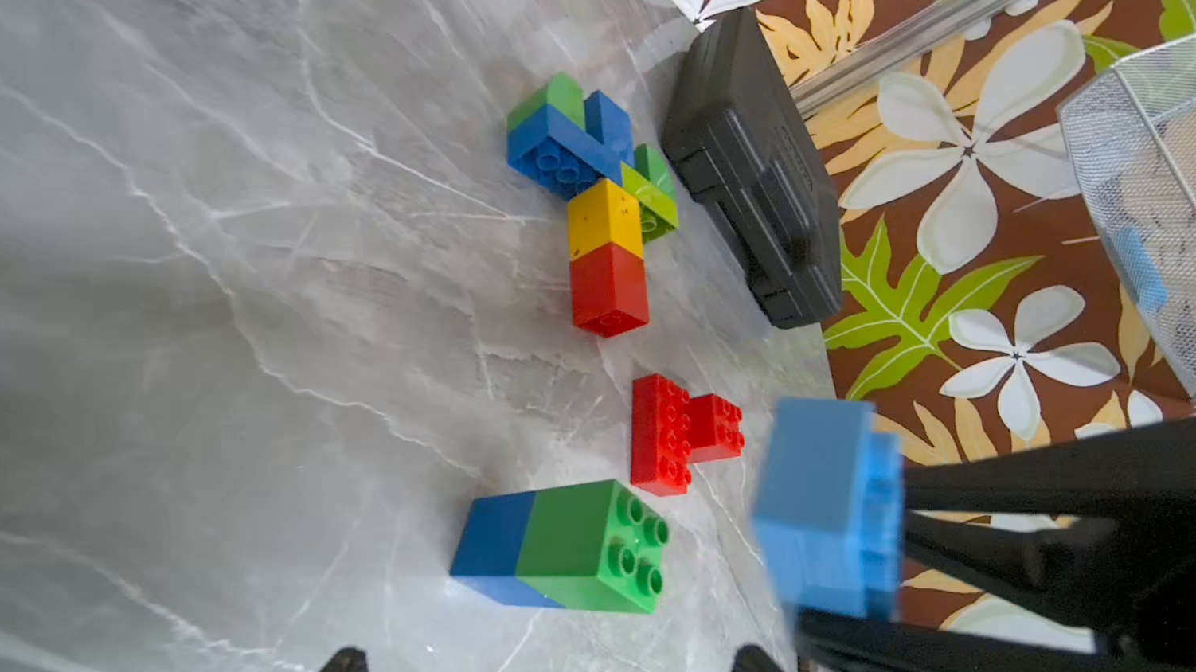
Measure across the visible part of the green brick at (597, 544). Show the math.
Actual size ~ 4.8 cm
Edge pixels: (525, 537), (662, 551)
Apparent size = sqrt((662 - 525)**2 + (551 - 537)**2) = 138 px
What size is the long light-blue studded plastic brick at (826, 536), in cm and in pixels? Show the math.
Actual size ~ 4.4 cm
Edge pixels: (823, 610), (833, 400)
Apparent size = sqrt((833 - 823)**2 + (610 - 400)**2) = 210 px
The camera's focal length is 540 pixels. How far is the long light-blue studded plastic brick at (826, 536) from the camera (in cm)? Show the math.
Distance from the camera = focal length * actual size / apparent size = 540 * 4.4 / 210 = 11.3 cm
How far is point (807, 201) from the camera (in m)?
0.499
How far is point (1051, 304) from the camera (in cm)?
56.7
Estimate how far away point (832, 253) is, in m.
0.520
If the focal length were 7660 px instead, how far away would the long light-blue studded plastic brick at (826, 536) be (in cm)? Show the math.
Distance from the camera = focal length * actual size / apparent size = 7660 * 4.4 / 210 = 160.5 cm
